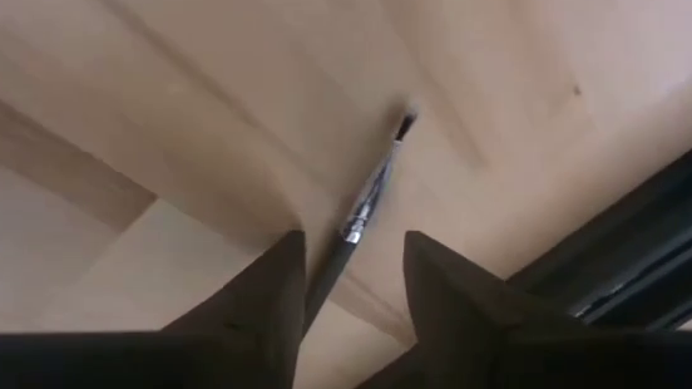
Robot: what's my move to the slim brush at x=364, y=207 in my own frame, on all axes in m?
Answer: right 0.002 metres, then up 0.007 metres, then forward 0.012 metres
